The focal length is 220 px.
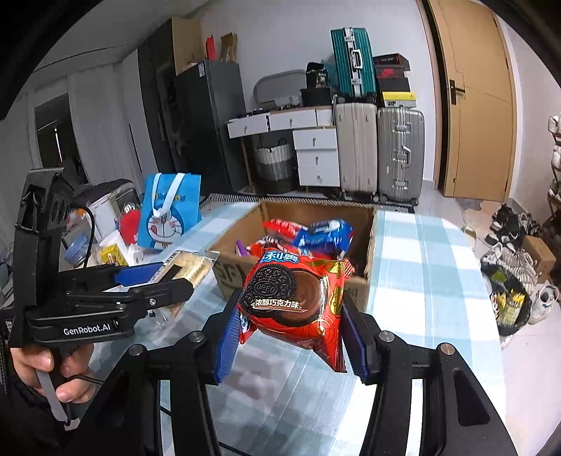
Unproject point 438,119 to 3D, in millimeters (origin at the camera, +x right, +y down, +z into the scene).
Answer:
(1487, -1231, 1502)

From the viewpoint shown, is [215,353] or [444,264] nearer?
[215,353]

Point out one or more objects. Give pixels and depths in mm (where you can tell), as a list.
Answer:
- red Oreo pack [295, 298]: 101 mm
- bin [508, 302]
- box [224, 274]: 300 mm
- cracker pack [189, 267]: 208 mm

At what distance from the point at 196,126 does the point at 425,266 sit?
252.2cm

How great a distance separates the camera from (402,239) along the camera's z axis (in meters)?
0.444

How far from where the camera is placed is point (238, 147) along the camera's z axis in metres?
2.222

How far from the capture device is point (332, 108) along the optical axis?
153.7 cm

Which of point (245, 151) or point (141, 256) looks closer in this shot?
point (141, 256)

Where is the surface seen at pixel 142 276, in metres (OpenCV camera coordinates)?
(-0.177, 0.040, 0.213)

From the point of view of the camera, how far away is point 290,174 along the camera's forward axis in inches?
84.56

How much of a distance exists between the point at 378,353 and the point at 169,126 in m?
3.184

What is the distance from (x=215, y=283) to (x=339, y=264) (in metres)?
0.340

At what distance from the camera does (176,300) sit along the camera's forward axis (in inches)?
6.61

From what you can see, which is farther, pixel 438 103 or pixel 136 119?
pixel 136 119

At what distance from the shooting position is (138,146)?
2537 millimetres

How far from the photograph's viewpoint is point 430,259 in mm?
372

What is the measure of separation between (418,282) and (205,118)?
2403mm

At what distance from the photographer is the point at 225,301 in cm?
35.9
